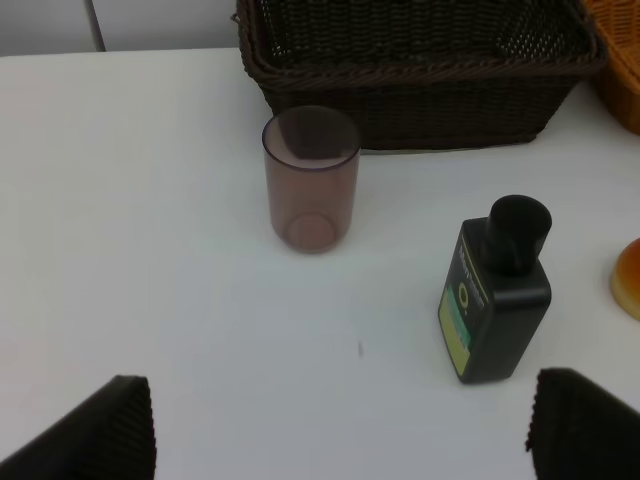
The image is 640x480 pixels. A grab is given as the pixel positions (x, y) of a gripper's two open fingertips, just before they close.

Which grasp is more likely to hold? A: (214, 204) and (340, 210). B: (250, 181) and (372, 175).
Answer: B

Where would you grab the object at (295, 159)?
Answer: [[249, 168], [371, 172]]

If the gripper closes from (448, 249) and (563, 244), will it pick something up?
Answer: Yes

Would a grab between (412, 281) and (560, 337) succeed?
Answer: No

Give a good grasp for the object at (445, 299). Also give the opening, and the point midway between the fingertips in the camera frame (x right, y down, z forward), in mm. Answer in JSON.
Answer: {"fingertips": [[439, 227], [577, 279]], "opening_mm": 79, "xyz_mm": [102, 5, 342]}

